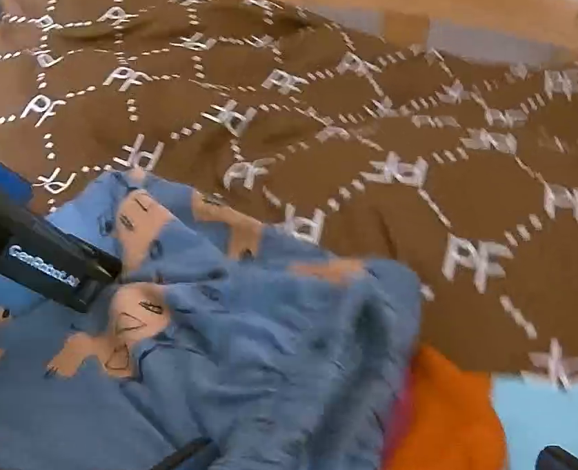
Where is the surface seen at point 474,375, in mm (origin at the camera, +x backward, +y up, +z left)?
(-201, -59, -78)

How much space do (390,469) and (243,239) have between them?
0.150 m

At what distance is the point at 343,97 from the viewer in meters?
0.444

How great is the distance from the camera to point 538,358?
20.2 cm

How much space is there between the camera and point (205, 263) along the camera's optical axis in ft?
0.763

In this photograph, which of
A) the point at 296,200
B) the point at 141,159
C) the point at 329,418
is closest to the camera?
the point at 329,418

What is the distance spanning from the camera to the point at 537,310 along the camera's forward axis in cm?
22.2

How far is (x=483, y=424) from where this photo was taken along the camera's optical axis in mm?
170

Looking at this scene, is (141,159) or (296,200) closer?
(296,200)

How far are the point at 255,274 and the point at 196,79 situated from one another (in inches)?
11.12

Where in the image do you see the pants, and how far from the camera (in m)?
(234,335), 0.182 m

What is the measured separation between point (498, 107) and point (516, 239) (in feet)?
0.684

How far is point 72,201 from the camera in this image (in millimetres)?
268

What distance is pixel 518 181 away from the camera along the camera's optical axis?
10.82 inches

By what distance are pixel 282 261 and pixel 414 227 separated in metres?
0.071

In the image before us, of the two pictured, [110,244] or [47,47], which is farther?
[47,47]

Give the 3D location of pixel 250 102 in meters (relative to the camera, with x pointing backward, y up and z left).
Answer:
(-0.392, 0.103, 0.032)

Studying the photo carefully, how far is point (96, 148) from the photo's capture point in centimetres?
37.0
